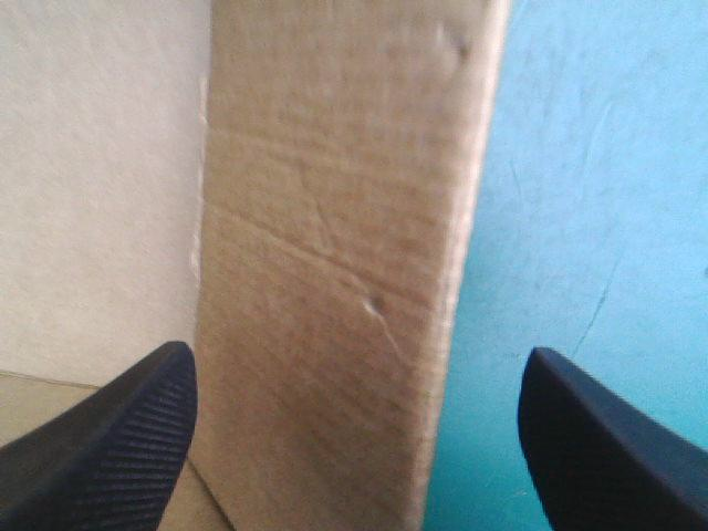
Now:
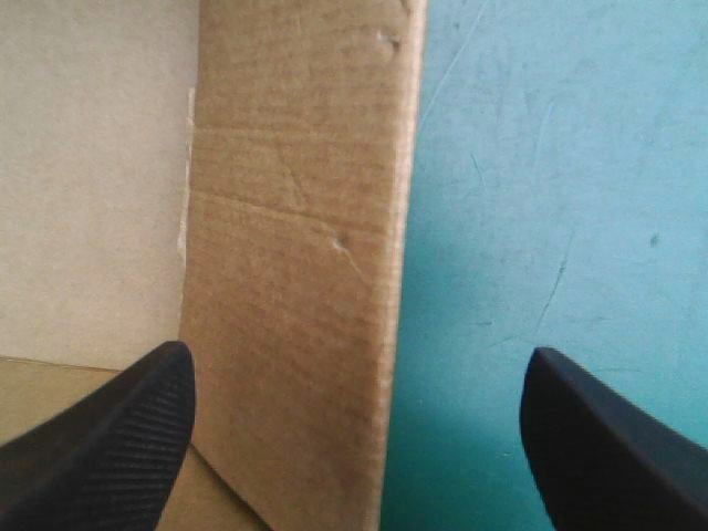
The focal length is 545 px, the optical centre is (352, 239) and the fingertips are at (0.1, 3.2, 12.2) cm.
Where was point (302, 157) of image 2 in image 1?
[330, 188]
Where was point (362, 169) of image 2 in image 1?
[405, 220]
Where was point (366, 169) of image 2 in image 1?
[411, 221]
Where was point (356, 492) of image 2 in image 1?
out of view
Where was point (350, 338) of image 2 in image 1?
[381, 422]
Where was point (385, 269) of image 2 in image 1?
[429, 351]
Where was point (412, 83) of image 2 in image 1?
[481, 110]
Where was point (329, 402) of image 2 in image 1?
[354, 486]
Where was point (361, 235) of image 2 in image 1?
[400, 302]
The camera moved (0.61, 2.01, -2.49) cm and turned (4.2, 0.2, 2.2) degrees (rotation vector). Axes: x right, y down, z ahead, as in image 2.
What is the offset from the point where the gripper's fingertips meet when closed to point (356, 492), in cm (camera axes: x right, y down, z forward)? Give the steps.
Same point in image 1: out of view, so can't triangulate
Estimated depth ≈ 11.9 cm
Right of the camera = (x − centre x) × depth / focal length = (356 − 352) × 11.9 / 545 = 0.1 cm
Down from the camera = (y − centre y) × depth / focal length = (492 − 239) × 11.9 / 545 = 5.5 cm
From the fingertips = (right, down, depth) − fingertips = (0.1, 5.5, 11.9) − (0.1, 3.2, 12.2) = (0.0, 2.3, -0.3) cm
Between the fingers? no
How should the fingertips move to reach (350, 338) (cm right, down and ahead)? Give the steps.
Same point in image 1: (381, 422)
Lens distortion: small
With the camera's turn undone = (381, 422) rotated by (-4.2, -0.2, -2.2) degrees = (388, 466)
Disparity in y = 466 − 338 = 128 px
Pixels from centre = 466 − 239 = 227 px
Depth = (focal length × move down − pixels from centre × move ahead) / disparity = (545 × 2.01 − 227 × (-2.49)) / 128 = (1095.45 − (-565.23)) / 128 = 1660.68 / 128 = 13.0 cm
Right of the camera = (x − centre x) × depth / focal length = (350 − 352) × 13.0 / 545 = 0.0 cm
Down from the camera = (y − centre y) × depth / focal length = (338 − 239) × 13.0 / 545 = 2.4 cm
From the fingertips = (right, down, depth) − fingertips = (0.0, 2.4, 13.0) − (0.1, 3.2, 12.2) = (-0.1, -0.8, 0.8) cm
Between the fingers? maybe
